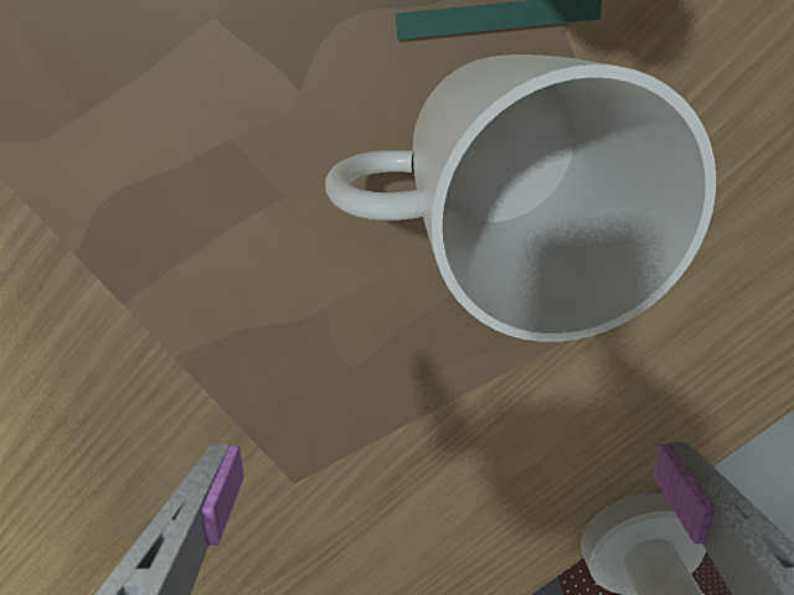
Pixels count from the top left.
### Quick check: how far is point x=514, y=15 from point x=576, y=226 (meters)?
0.10 metres.

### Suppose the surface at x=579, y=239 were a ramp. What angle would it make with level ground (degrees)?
88 degrees.

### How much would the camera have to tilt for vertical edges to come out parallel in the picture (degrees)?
63 degrees.

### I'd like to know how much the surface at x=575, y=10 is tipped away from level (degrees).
0 degrees.

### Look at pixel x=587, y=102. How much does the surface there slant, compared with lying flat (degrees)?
86 degrees.

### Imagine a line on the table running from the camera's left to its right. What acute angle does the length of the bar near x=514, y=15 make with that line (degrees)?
5 degrees.

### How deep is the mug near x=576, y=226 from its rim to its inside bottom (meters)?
0.11 metres.

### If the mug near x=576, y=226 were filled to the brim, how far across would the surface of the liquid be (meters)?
0.09 metres.

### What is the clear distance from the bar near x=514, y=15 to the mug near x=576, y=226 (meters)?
0.01 metres.

